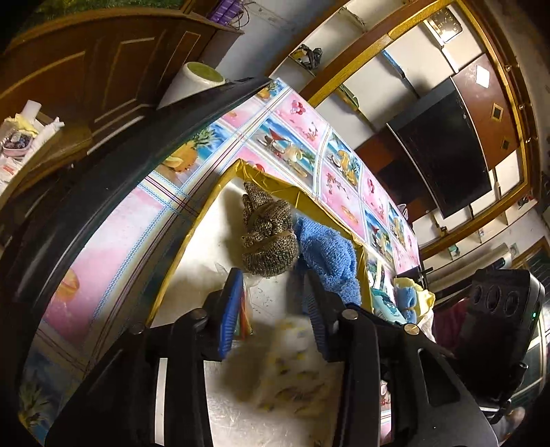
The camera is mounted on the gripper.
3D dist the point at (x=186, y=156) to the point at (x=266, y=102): 269 mm
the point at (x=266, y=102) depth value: 379 mm
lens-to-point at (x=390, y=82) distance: 1092 mm
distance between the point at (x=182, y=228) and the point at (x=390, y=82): 1666 mm
